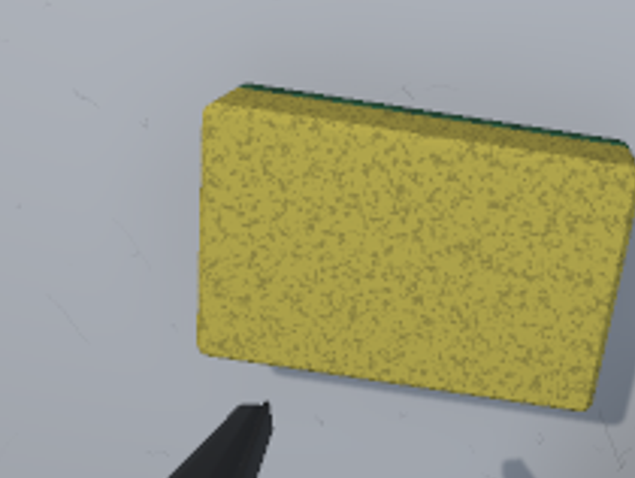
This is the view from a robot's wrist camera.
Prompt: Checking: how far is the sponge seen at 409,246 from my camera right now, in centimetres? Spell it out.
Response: twenty-one centimetres

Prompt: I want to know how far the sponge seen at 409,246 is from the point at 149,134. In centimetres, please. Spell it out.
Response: eight centimetres

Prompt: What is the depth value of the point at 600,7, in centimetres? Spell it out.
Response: twenty centimetres

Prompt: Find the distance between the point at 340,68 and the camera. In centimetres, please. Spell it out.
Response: twenty-two centimetres

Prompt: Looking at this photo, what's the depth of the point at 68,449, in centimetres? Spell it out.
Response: twenty-nine centimetres

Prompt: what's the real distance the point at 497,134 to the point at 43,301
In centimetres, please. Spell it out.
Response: fifteen centimetres

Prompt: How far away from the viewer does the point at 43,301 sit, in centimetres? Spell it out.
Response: twenty-seven centimetres

